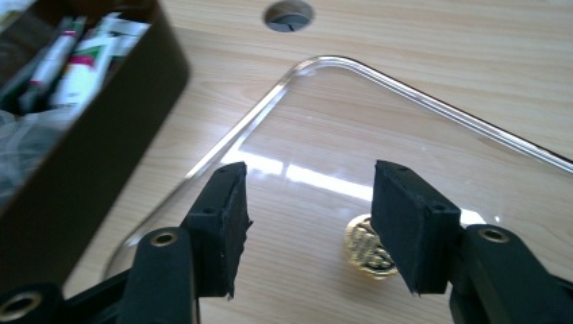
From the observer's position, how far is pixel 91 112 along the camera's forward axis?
0.17m

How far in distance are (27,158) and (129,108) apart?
0.06 metres

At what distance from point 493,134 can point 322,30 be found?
165 millimetres

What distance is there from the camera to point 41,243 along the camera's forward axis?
158mm

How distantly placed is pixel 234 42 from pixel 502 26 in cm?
23.7

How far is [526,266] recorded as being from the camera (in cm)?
5.7

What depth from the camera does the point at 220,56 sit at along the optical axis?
265 mm

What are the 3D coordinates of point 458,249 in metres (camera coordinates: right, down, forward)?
(0.040, 0.020, 0.068)

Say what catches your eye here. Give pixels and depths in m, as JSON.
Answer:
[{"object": "lid", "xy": [406, 122], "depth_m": 0.217}, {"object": "gold knob", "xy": [365, 250], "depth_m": 0.155}, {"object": "box wall", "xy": [88, 155], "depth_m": 0.172}]

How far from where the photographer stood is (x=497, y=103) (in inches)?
8.60

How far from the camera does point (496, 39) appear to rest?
247mm

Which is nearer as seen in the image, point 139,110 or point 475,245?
point 475,245

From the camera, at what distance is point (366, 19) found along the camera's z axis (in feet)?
0.89

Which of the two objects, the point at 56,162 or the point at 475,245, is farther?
the point at 56,162

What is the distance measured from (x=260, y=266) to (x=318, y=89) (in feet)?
0.47

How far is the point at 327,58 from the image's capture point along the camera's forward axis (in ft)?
0.83

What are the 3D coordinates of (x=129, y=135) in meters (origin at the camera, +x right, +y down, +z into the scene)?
(-0.107, -0.018, 0.200)

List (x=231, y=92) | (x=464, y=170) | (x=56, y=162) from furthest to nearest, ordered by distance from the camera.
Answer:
(x=231, y=92), (x=464, y=170), (x=56, y=162)
